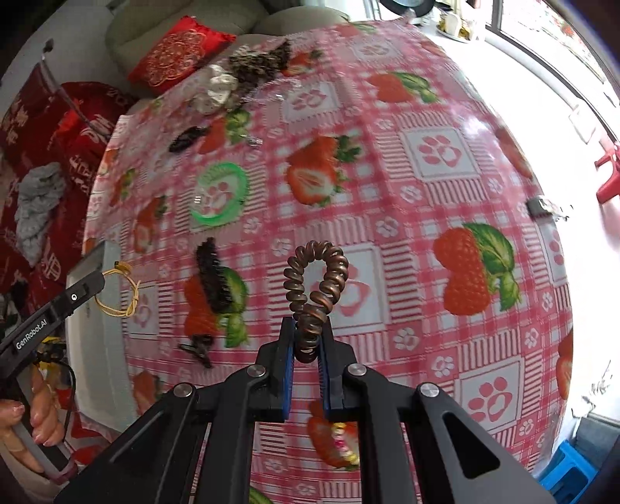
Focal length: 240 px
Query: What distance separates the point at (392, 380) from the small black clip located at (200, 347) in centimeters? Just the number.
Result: 17.5
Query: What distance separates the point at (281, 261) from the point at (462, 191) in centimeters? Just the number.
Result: 18.5
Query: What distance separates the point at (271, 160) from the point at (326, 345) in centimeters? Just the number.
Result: 22.1
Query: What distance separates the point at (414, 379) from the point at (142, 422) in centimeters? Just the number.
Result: 18.3
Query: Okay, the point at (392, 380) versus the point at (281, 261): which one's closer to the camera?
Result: point at (392, 380)
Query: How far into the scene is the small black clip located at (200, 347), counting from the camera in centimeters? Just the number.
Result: 20.4
